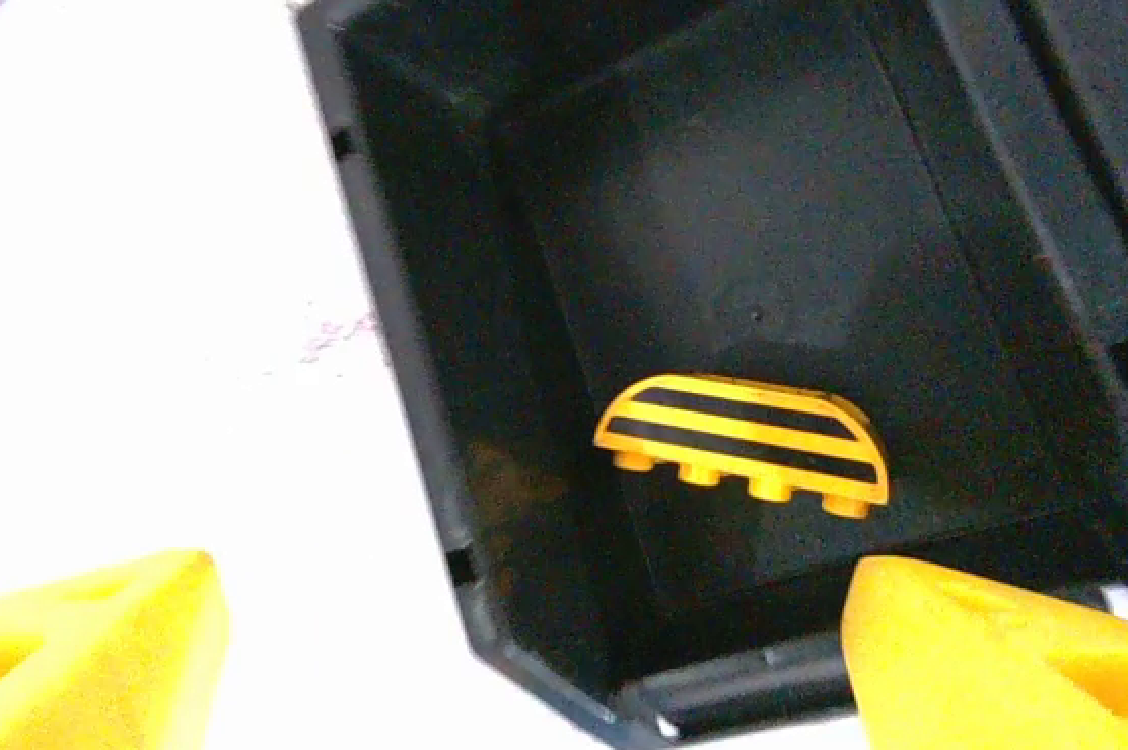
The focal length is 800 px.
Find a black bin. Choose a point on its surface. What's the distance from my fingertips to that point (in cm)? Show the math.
Where the fingertips would meet: pixel (534, 596), depth ≈ 9.5 cm
Black bin: pixel (694, 118), depth ≈ 21.1 cm
Ahead = object depth − fingertip depth = 21.1 − 9.5 = 11.6 cm
Right of the fingertips ≈ 4.4 cm
Down from the fingertips ≈ -9.1 cm
Straight-line distance = √(ahead² + right² + down²) = √(11.6² + 4.4² + (-9.1)²) = 15.4 cm
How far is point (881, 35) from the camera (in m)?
0.181
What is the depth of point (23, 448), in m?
0.338
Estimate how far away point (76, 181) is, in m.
0.328
